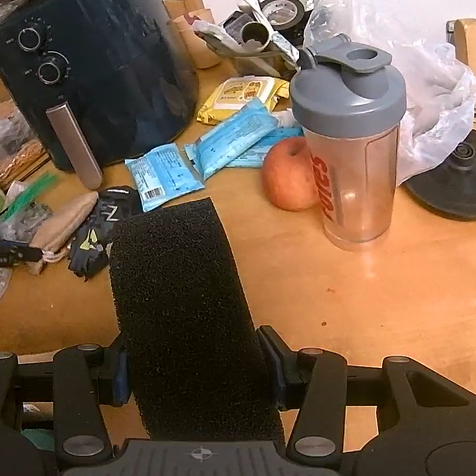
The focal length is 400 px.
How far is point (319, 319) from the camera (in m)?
0.345
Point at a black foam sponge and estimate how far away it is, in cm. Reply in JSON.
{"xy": [195, 360], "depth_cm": 10.9}
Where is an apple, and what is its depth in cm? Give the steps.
Position in the image: (289, 185)
Edges: (281, 140), (293, 210)
Size in pixels = sqrt((293 - 281)**2 + (210 - 140)**2) = 71 px
Physical size ~ 7.7 cm
Depth = focal length * physical size / size in pixels = 400 * 7.7 / 71 = 43.4 cm
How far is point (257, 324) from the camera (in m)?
0.364
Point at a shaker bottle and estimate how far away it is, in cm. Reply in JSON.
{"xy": [347, 92], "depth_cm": 24.6}
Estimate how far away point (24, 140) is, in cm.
72.6
